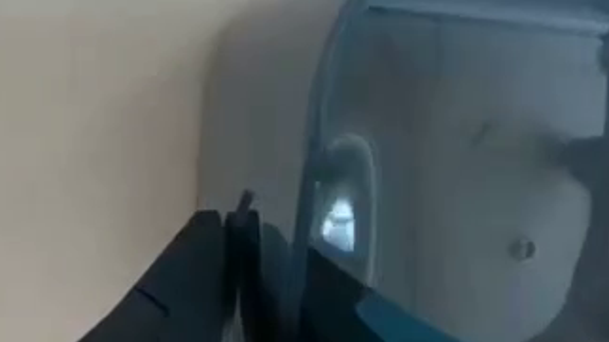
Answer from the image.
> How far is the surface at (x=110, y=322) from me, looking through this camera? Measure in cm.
Roughly 6.5 cm
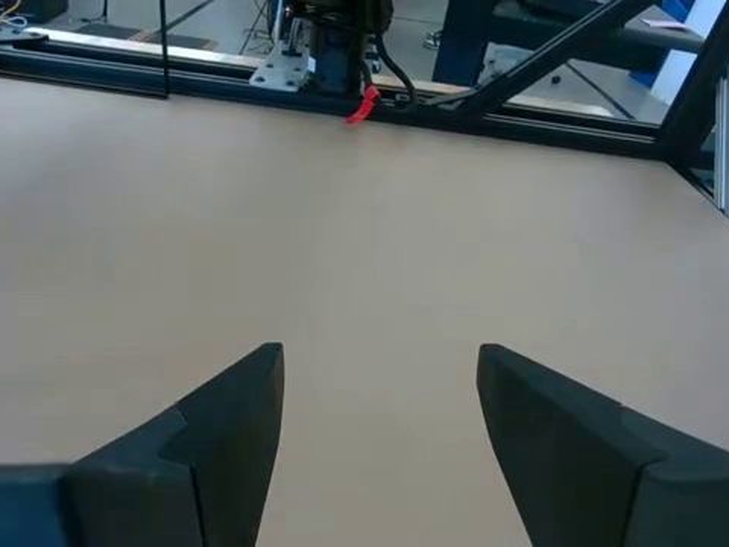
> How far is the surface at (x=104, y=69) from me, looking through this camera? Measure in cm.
Roughly 47.8 cm
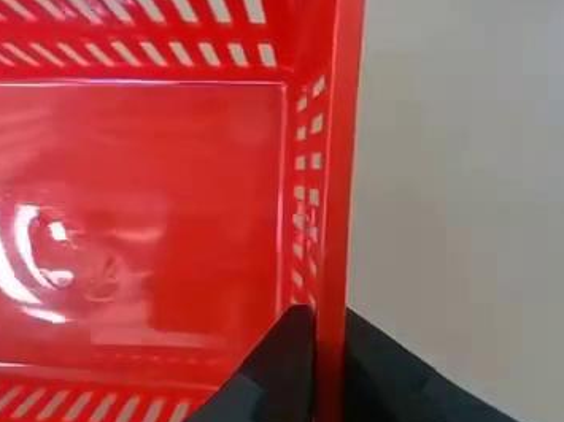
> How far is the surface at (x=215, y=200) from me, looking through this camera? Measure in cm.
Roughly 17.5 cm
